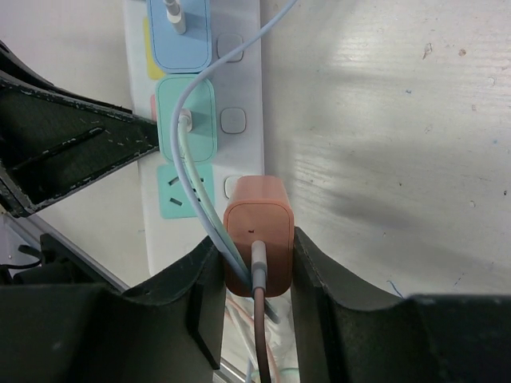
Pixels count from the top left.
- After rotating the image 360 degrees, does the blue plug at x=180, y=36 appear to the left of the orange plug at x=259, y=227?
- Yes
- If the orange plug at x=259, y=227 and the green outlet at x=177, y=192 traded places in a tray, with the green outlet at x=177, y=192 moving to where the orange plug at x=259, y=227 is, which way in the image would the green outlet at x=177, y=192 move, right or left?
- Right
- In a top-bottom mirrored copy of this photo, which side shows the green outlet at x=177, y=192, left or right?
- Left
